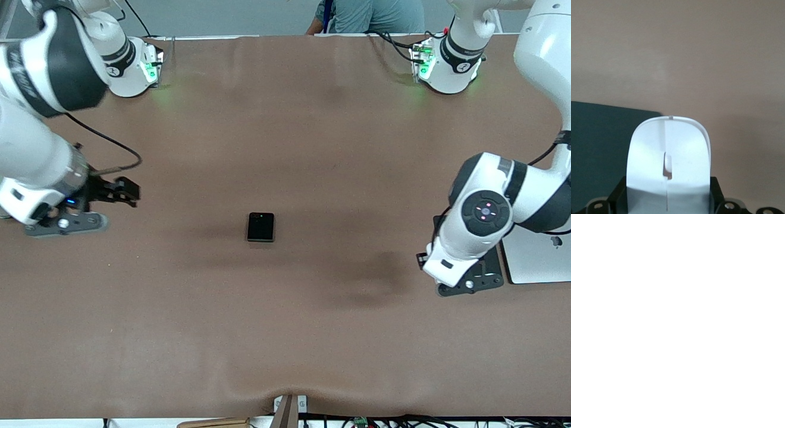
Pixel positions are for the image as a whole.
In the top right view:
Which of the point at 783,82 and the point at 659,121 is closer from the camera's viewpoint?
the point at 659,121

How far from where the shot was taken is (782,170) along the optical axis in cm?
26.8

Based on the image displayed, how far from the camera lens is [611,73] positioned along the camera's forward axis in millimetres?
305

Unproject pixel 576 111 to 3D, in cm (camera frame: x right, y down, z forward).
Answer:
(-15.9, 0.8, 32.2)

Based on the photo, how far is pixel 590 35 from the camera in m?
0.307

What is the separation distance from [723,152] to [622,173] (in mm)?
157

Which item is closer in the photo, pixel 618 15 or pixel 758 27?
pixel 758 27

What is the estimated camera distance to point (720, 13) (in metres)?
0.268

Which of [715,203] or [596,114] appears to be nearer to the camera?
[715,203]

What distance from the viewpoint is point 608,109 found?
1.018 feet

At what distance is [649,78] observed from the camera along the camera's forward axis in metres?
0.294

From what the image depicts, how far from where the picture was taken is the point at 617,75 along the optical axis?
304 millimetres

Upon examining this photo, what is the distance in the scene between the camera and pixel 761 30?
26.0 cm

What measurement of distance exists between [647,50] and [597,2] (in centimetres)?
10.2

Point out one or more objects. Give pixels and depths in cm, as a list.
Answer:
- white oval mouse (668, 166): 13.9 cm

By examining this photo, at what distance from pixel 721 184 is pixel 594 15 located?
0.305 metres

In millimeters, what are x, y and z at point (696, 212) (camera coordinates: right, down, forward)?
(13, 73, 138)

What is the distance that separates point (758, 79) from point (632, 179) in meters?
0.203
